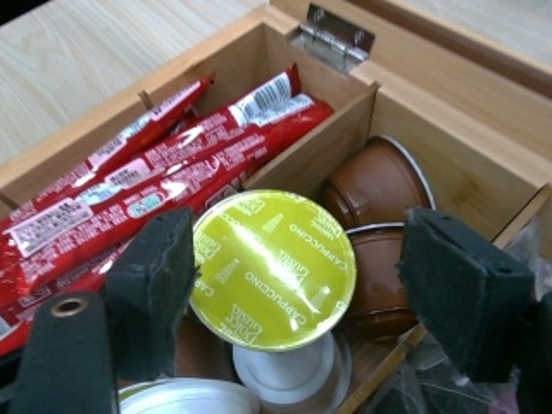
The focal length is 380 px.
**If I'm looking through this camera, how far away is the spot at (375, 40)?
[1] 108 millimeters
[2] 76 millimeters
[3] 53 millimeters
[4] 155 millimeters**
4

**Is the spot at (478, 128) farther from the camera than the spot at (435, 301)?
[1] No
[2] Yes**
2

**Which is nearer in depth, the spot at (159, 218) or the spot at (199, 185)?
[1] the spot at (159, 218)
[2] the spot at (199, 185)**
1

